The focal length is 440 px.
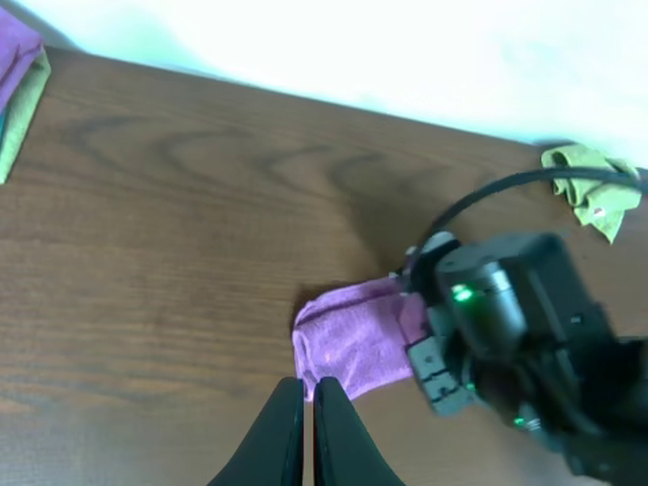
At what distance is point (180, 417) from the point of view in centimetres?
38.8

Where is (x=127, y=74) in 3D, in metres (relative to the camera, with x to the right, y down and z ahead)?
(-0.213, -0.182, 0.465)

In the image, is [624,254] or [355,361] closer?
[355,361]

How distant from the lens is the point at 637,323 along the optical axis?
713mm

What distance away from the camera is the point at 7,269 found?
36.4 centimetres

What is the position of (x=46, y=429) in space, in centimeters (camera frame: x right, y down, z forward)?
(-22.5, 15.1, 34.3)

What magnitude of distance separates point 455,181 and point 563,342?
0.43 m

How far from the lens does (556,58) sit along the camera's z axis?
22.17 inches

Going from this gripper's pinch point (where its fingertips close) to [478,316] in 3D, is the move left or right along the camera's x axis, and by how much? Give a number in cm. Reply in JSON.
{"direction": "right", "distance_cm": 9.2}

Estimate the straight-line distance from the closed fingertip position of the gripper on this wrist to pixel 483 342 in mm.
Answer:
191

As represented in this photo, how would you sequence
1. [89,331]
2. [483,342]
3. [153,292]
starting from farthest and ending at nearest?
[153,292] > [89,331] > [483,342]

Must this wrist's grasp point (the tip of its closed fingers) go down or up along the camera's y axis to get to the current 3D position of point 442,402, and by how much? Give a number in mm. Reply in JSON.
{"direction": "down", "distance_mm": 95}

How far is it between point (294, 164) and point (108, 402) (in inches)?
12.46

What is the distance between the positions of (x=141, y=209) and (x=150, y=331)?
0.12 m

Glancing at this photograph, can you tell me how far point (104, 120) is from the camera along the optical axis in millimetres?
438

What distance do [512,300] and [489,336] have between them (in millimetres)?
27

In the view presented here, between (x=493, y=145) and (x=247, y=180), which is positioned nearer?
(x=247, y=180)

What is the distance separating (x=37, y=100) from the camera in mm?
411

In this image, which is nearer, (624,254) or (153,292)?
(153,292)

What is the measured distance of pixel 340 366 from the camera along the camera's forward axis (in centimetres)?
46.4

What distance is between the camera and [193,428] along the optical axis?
390 millimetres

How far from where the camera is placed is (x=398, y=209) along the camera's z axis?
0.57m

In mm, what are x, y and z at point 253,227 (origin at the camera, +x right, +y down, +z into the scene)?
(-78, -17, 475)

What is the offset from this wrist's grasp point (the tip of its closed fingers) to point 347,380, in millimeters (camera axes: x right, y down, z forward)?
(29, 110, 368)

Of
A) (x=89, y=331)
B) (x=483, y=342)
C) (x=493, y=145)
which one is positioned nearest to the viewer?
(x=483, y=342)

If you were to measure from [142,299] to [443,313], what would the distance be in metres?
0.27

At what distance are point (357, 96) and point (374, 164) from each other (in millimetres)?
98
